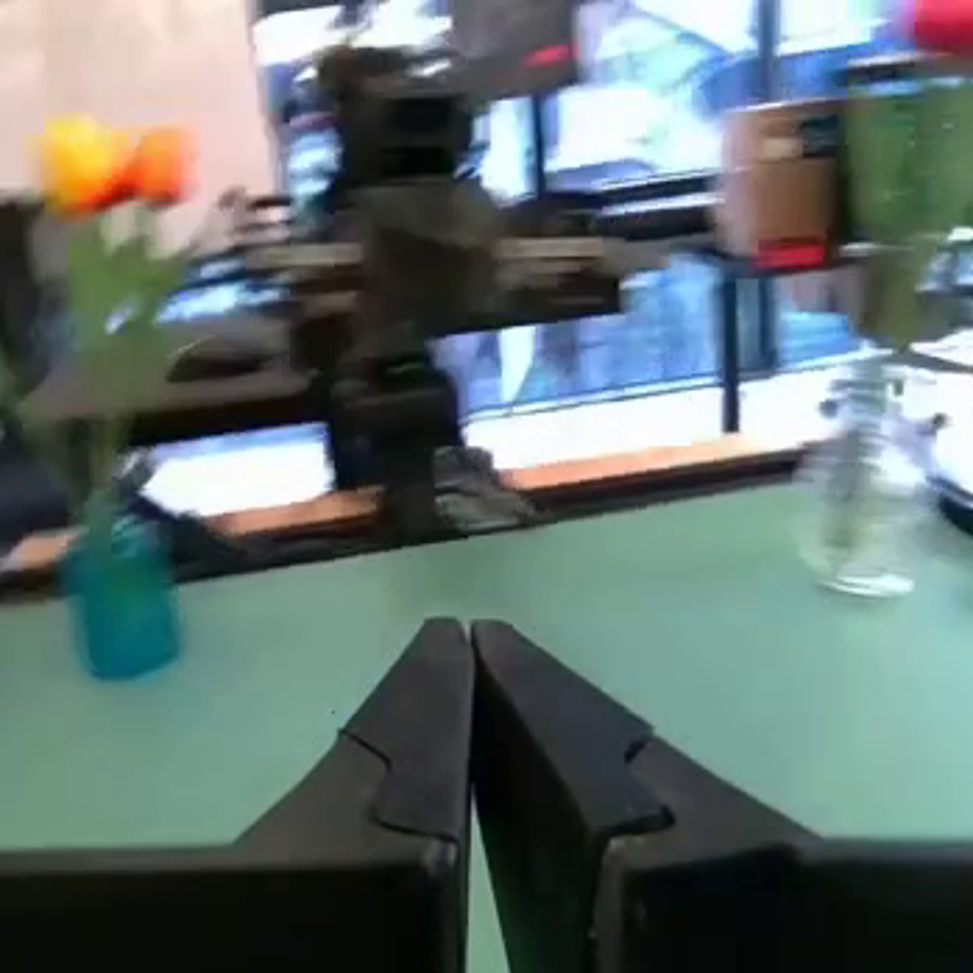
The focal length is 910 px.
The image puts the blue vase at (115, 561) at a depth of 55 cm.
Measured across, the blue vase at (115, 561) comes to 6 cm.
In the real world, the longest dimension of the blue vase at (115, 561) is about 10 cm.
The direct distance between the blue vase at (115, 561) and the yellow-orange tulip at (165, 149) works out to 24 cm.
